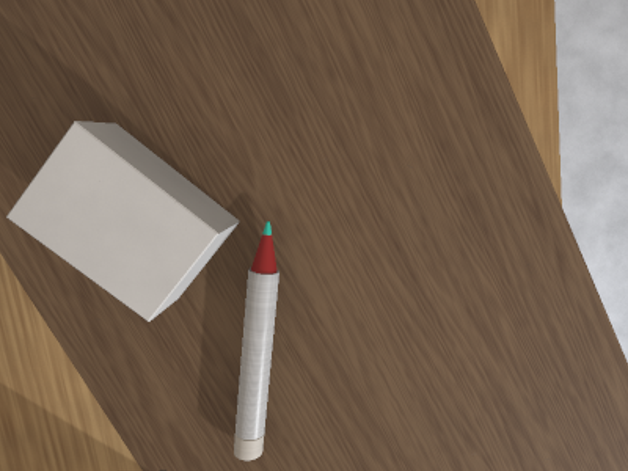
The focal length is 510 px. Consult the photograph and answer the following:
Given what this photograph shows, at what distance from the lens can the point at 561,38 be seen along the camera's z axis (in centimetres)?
80.4

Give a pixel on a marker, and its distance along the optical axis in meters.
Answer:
(256, 350), 0.297 meters

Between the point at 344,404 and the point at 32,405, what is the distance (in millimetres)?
192

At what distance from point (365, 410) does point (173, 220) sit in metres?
0.162

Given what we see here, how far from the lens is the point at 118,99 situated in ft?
0.976

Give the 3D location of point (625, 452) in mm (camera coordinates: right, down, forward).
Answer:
(198, 139, 299)

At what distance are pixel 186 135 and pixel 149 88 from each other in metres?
0.031

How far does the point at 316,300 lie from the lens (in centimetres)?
30.5

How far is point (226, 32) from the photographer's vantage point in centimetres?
28.3

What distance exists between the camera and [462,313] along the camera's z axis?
29.6 cm

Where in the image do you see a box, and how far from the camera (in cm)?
(123, 217), 26.6 cm

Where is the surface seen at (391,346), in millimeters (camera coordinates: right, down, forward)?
(48, 67, 305)

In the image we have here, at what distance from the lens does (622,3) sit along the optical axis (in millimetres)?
782

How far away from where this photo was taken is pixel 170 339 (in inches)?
12.63

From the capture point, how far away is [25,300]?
327 millimetres
